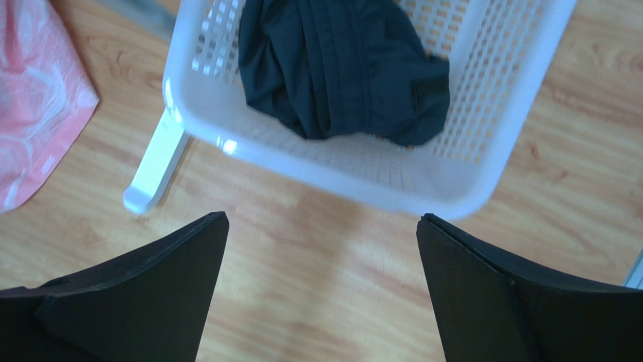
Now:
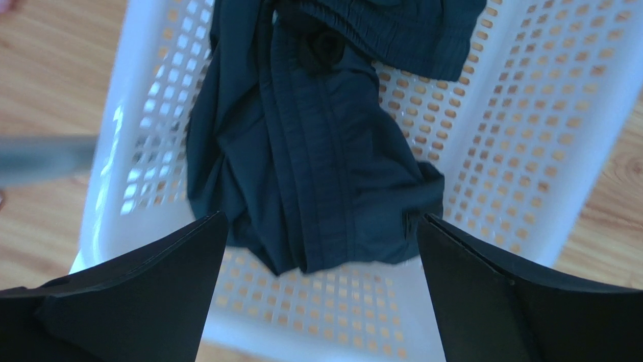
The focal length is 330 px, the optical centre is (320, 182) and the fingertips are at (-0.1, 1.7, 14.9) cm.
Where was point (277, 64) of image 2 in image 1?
out of view
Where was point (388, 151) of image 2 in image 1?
[397, 33]
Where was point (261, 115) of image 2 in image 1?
[296, 7]
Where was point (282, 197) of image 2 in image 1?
[312, 75]
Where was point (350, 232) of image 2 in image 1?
[366, 99]
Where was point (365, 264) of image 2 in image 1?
[379, 140]
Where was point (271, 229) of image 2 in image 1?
[303, 101]
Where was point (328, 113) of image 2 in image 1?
[350, 5]
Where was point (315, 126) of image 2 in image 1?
[339, 15]
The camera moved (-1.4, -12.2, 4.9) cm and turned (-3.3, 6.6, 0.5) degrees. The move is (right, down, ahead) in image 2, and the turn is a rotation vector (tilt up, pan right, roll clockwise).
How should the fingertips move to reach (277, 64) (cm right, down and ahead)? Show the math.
Match in image 1: out of view, so can't triangulate
Estimated depth ≈ 22.2 cm
Right of the camera = (x - centre x) · depth / focal length = (277 - 320) · 22.2 / 330 = -2.9 cm
Down from the camera = (y - centre y) · depth / focal length = (64 - 182) · 22.2 / 330 = -7.9 cm
Offset = (right, down, depth) - fingertips = (-2.9, -7.9, 22.2) - (-0.1, 1.7, 14.9) = (-2.8, -9.6, 7.3) cm
Between the fingers? no
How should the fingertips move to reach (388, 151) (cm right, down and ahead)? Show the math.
Match in image 1: (397, 33)
Lens distortion: small
With the camera's turn undone = (397, 33) rotated by (3.3, -6.6, -0.5) degrees = (358, 12)
Shift in y = 12 - 151 = -139 px
Pixels from centre = 12 - 182 = -170 px
Depth = (focal length · move down - pixels from centre · move ahead) / shift = (330 · (-12.2) - (-170) · 4.9) / (-139) = (-4026 - (-833)) / (-139) = -3193 / (-139) = 23.0 cm
Right of the camera = (x - centre x) · depth / focal length = (388 - 320) · 23.0 / 330 = 4.7 cm
Down from the camera = (y - centre y) · depth / focal length = (151 - 182) · 23.0 / 330 = -2.2 cm
Offset = (right, down, depth) - fingertips = (4.7, -2.2, 23.0) - (-0.1, 1.7, 14.9) = (4.8, -3.9, 8.1) cm
Between the fingers? no
